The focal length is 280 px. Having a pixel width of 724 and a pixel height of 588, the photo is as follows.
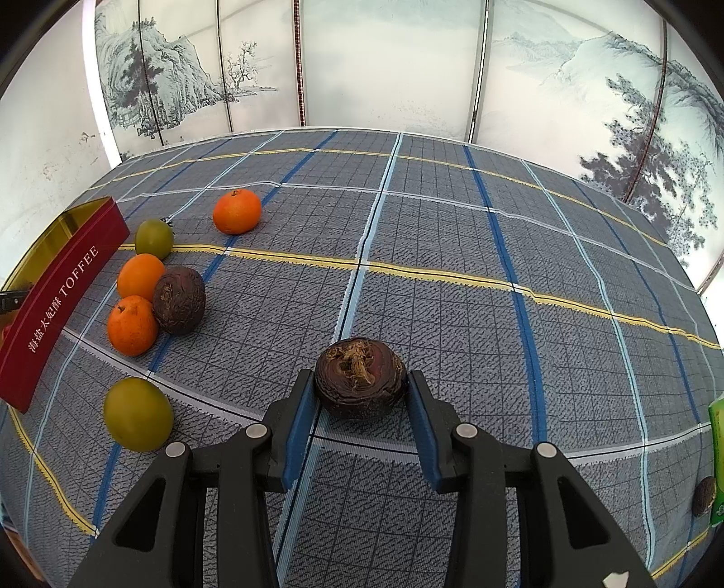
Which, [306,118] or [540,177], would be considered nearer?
[540,177]

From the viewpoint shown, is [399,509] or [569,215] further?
[569,215]

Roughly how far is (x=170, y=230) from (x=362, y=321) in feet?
0.56

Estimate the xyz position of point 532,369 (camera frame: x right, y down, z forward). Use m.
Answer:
(0.096, 0.034, 0.129)

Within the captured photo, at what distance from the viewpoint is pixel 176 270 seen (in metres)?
0.13

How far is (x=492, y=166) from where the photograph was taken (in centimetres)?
31.6

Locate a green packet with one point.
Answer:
(717, 457)

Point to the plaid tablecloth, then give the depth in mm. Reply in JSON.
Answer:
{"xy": [453, 235], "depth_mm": 202}

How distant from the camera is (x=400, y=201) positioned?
9.20 inches

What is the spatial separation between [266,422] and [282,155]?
0.34 m

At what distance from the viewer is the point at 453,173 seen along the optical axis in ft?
0.93

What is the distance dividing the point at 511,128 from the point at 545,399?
0.73 metres

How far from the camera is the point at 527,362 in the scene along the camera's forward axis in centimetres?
13.1

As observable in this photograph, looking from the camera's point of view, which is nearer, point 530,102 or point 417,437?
point 417,437

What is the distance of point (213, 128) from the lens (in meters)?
0.93

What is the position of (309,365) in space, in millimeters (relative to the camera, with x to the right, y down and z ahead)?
(-24, 29, 134)

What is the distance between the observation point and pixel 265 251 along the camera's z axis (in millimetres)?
189

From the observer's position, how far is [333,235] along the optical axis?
0.20 metres

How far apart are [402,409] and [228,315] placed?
0.363ft
